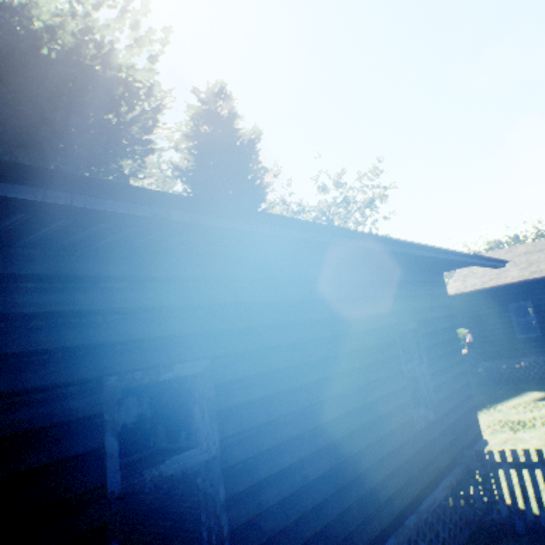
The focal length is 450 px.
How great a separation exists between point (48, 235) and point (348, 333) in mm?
4170

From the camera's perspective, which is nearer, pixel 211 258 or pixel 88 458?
pixel 88 458

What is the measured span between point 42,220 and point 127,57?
18.3m

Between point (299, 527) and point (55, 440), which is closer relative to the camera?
point (55, 440)

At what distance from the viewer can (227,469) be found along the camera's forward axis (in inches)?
166

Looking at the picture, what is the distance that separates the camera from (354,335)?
6338 millimetres

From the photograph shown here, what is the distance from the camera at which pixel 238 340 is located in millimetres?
4631

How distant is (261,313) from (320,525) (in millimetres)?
2242

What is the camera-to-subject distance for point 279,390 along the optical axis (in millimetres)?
4940

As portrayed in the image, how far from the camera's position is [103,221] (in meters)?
2.51

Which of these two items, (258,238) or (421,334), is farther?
(421,334)

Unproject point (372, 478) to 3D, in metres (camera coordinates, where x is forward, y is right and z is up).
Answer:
(5.94, 1.28, -2.52)

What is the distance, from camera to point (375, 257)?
6.09 meters

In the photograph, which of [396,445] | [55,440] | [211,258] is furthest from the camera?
[396,445]

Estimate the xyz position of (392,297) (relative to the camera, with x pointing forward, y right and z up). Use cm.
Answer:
(756, 204, -40)

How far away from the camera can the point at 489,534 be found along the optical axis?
7.82m

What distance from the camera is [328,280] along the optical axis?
242 inches

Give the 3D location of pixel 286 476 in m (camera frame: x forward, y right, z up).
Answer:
(4.77, 0.17, -1.97)

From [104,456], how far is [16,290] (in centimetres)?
129

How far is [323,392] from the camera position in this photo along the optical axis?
5522 millimetres

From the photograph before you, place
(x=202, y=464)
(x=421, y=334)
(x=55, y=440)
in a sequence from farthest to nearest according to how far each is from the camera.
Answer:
(x=421, y=334)
(x=202, y=464)
(x=55, y=440)

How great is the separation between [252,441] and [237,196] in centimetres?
1599

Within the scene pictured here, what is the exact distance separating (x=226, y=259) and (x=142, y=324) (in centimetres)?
117
